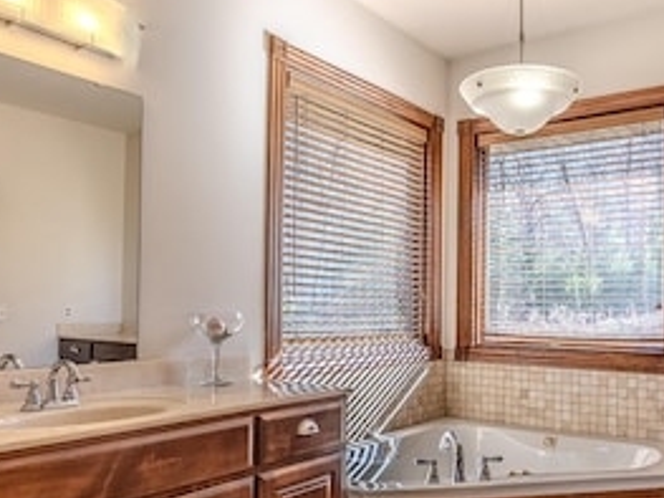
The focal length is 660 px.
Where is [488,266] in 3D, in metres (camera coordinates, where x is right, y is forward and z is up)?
(0.96, 3.85, -0.11)

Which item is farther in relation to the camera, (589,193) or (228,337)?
(589,193)

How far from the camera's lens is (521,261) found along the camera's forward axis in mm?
3709

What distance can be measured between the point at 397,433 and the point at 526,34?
2.30 m

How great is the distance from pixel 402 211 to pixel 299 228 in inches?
32.9

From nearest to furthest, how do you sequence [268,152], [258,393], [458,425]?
[258,393] < [268,152] < [458,425]

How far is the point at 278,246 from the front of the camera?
3.01 meters

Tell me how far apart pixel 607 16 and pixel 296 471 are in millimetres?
2768

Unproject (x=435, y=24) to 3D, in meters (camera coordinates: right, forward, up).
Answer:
(0.60, 3.64, 1.21)

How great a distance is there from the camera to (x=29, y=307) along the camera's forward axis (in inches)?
89.0

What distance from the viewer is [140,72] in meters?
2.59

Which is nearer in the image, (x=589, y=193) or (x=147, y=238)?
(x=147, y=238)

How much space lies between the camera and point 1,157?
2.26 meters

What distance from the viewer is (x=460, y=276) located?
12.8ft

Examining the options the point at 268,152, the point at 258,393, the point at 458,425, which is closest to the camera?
the point at 258,393

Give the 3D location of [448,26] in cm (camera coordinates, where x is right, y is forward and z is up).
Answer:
(67, 366, 121)

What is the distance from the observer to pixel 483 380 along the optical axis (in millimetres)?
3728

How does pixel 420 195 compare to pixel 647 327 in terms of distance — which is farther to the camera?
pixel 420 195

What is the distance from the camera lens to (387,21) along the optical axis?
366 centimetres

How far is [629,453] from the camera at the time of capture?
9.50 ft

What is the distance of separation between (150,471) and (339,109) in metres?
2.10

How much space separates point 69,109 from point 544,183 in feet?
7.93

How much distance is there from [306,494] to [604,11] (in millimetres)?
2764
